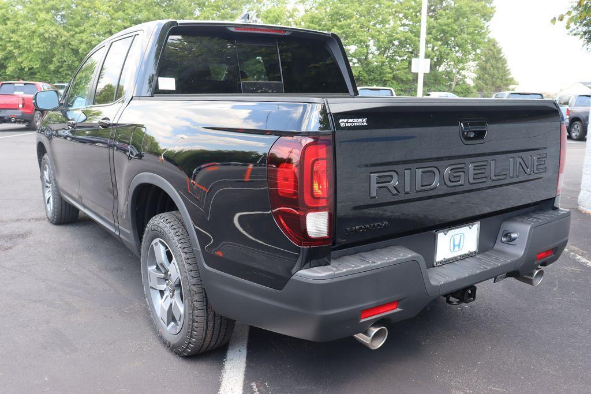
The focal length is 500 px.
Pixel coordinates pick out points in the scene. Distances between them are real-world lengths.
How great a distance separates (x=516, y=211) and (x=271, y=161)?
66.9 inches

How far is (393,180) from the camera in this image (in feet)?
7.42

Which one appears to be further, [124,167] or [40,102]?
[40,102]

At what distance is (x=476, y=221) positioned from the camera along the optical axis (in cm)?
275

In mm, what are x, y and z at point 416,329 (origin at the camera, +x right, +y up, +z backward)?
(798, -868, -3277)

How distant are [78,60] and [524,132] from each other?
37.3 m

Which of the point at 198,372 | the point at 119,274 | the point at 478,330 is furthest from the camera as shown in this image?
the point at 119,274

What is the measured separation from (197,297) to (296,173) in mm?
987

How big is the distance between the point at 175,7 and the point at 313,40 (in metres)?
34.7

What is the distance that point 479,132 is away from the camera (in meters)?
2.57

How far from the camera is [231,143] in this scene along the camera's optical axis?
2.30m

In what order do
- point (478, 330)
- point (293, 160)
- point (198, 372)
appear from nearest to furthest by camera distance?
point (293, 160) → point (198, 372) → point (478, 330)

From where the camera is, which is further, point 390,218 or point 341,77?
point 341,77

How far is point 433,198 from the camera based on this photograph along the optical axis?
244 centimetres

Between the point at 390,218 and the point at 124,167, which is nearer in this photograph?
the point at 390,218

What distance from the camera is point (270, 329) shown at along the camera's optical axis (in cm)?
231

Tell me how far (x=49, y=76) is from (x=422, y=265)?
39127 millimetres

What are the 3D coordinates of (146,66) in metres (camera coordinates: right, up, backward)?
(-1.01, 0.89, -3.37)

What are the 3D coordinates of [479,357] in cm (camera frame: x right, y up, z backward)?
(108, -94, -292)

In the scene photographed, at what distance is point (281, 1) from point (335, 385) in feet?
119

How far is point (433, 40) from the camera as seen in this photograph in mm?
35344

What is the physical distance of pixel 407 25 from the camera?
115ft

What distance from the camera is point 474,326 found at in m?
3.34
